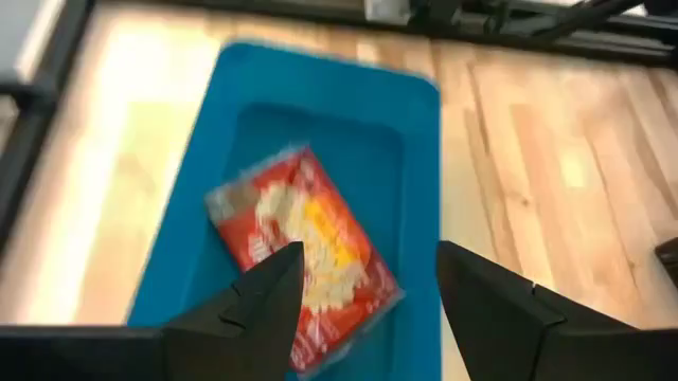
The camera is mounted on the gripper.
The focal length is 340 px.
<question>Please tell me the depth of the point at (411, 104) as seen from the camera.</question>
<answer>~0.313 meters</answer>
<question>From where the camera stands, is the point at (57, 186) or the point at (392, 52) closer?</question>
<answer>the point at (57, 186)</answer>
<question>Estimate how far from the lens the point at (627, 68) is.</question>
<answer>~0.442 meters</answer>
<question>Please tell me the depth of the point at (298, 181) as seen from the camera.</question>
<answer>~0.281 meters</answer>
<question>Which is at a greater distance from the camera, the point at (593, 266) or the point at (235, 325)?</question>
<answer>the point at (593, 266)</answer>
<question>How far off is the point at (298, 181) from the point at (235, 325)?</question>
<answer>~0.226 meters</answer>
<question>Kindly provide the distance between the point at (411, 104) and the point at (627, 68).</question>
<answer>~0.345 meters</answer>
